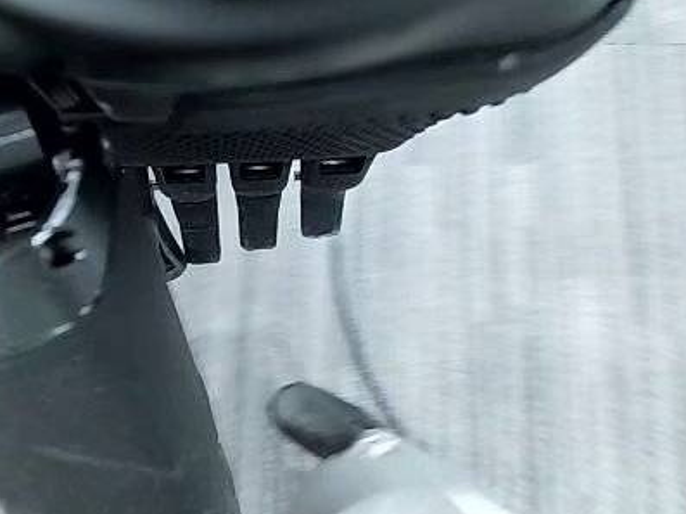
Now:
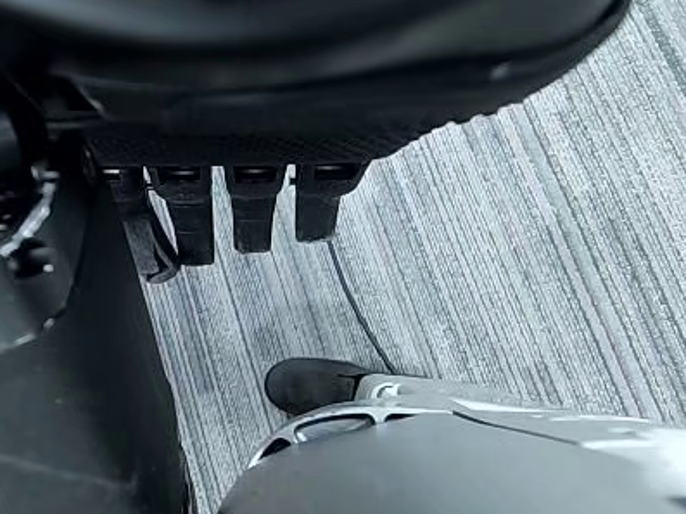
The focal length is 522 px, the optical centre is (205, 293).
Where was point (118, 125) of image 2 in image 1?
on the gripper
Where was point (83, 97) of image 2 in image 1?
on the gripper
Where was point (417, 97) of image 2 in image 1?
on the gripper
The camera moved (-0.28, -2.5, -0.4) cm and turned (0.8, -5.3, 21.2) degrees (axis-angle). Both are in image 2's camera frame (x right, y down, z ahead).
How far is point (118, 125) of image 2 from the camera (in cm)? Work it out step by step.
Same point in image 1: it moves with the camera, so can't triangulate
Depth by eye ≈ 6.0 cm
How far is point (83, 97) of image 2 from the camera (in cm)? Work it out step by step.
Same point in image 1: it moves with the camera, so can't triangulate
Depth by eye ≈ 5.5 cm
